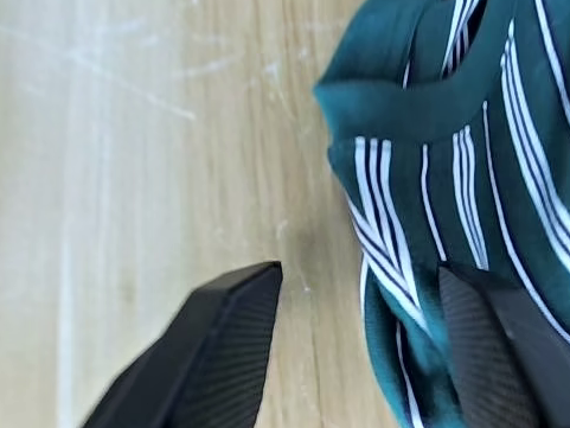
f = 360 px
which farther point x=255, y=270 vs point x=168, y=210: Point x=168, y=210
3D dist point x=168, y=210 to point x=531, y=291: 11.9 centimetres
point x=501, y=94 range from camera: 12.8 centimetres
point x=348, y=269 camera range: 11.5 centimetres
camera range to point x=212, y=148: 12.5 centimetres
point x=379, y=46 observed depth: 12.2 centimetres
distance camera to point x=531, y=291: 10.7 centimetres
